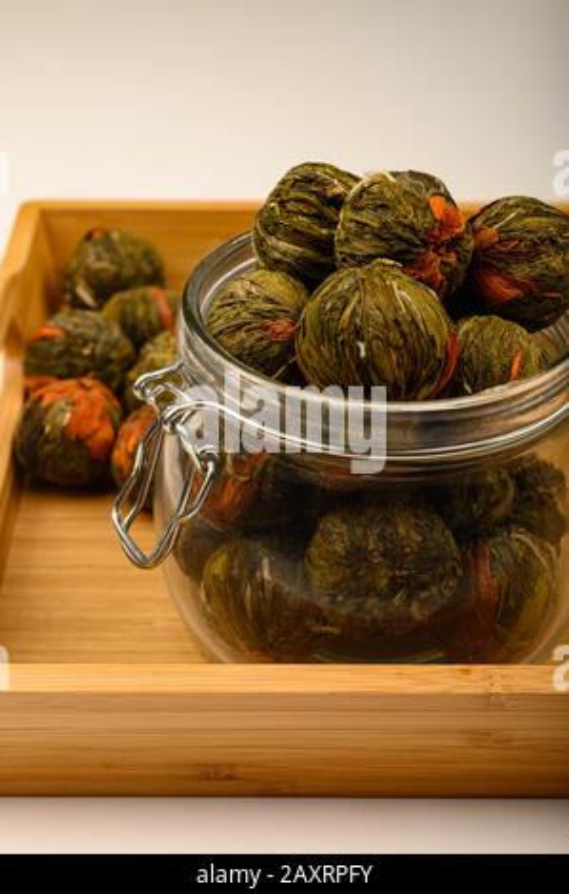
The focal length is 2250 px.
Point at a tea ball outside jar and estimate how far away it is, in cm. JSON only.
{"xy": [69, 432], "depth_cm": 50.6}
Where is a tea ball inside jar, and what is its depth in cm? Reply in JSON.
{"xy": [383, 567], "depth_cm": 41.0}
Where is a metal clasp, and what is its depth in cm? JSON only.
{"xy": [149, 459], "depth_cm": 46.7}
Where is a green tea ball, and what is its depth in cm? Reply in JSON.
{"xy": [377, 333], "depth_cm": 39.5}
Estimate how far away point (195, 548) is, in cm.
43.4
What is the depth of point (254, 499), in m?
0.419
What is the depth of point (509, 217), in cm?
42.2
